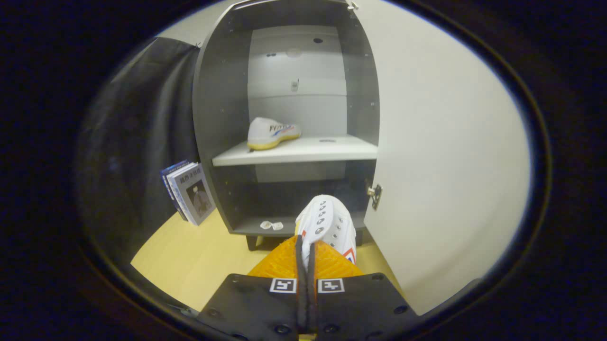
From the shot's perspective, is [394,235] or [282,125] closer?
[394,235]

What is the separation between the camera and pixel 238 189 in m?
0.40

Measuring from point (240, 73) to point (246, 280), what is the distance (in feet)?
1.80

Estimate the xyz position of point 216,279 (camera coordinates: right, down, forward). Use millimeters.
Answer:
(-258, 334, 285)

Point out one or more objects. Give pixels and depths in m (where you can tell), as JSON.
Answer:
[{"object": "shelf", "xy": [294, 152], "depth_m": 0.284}, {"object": "white shoe", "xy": [326, 225]}, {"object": "open cabinet", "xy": [222, 114], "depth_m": 0.291}]

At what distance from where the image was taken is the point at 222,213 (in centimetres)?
30.7

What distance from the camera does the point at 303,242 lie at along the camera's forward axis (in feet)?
0.44

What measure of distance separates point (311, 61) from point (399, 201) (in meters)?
0.56

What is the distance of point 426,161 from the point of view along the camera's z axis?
161mm

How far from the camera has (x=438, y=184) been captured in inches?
5.54

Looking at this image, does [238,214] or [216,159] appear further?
[238,214]

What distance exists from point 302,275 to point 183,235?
62.3cm

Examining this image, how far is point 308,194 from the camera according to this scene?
1.646 feet

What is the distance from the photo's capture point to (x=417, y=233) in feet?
0.57

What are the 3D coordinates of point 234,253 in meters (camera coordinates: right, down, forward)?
(-0.229, 0.279, 0.394)

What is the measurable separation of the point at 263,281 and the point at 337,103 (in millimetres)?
559

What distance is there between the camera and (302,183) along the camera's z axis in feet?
1.90

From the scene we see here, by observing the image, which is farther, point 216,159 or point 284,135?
point 284,135
